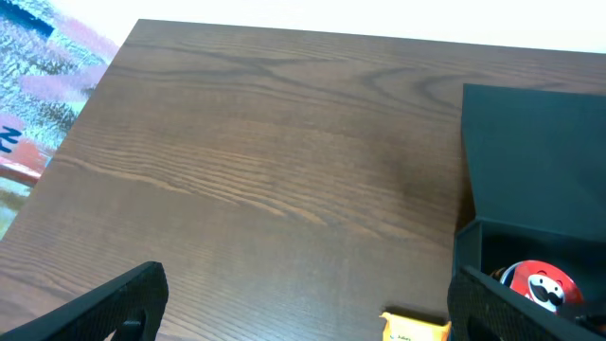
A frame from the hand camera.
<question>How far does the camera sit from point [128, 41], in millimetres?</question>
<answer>It's about 648 mm away.</answer>
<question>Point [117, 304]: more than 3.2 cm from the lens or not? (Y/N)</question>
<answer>Y.</answer>
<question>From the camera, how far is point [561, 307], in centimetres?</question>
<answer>It's about 25.9 cm away.</answer>
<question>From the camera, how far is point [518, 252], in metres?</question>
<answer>I'd estimate 0.369 m.</answer>
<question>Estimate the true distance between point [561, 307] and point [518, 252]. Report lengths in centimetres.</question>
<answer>approx 11.9 cm</answer>
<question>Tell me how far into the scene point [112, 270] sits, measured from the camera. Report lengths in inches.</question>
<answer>I'd say 17.6 in.</answer>
